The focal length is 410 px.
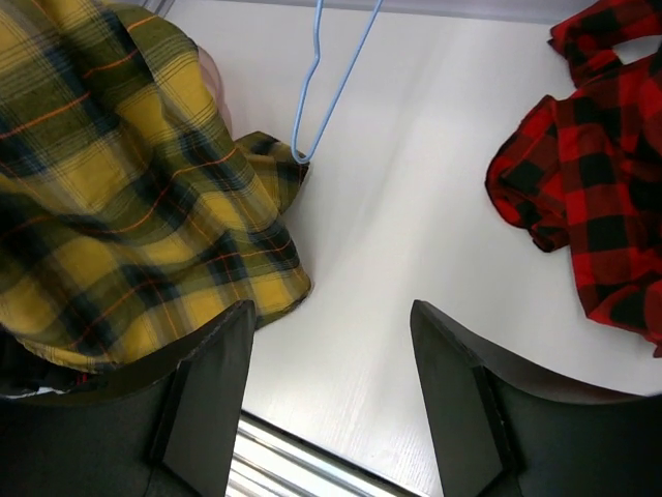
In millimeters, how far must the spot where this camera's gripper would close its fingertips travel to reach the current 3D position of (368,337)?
400

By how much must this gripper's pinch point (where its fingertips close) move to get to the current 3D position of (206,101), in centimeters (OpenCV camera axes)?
(-11.3, -15.3, 20.8)

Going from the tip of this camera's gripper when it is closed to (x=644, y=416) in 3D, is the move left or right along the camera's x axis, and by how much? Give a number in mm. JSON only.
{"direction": "right", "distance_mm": 34}

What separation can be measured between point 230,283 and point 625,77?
564mm

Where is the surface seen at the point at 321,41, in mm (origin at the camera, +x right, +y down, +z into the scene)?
(-26, -384, 733)

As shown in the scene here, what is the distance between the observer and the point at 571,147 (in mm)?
486

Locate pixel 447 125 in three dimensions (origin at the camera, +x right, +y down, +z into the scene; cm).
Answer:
(17.0, -19.3, 61.3)

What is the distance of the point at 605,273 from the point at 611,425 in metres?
0.488

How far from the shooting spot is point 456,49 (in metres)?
0.656

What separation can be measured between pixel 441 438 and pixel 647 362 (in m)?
0.469

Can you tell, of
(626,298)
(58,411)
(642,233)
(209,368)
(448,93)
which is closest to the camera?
(58,411)

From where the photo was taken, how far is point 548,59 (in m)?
0.609

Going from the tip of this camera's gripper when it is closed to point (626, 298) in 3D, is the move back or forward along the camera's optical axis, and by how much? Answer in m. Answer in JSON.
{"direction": "forward", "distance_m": 0.233}

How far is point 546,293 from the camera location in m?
0.501

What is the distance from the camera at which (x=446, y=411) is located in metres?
0.109

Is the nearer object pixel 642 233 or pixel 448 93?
pixel 642 233

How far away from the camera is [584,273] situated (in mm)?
463

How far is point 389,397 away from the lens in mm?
505

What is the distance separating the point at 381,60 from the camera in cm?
68.5

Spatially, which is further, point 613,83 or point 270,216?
point 613,83

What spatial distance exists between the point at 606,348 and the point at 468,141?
0.327 meters

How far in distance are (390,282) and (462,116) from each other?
0.280m

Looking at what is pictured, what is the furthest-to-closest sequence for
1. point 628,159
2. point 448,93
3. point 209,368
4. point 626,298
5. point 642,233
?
1. point 448,93
2. point 628,159
3. point 642,233
4. point 626,298
5. point 209,368

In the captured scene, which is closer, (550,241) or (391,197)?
(550,241)

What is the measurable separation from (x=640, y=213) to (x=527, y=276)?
150 mm

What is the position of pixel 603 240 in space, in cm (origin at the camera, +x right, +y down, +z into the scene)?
(30.5, -1.4, 45.6)

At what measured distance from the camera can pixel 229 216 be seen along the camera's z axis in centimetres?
45.5
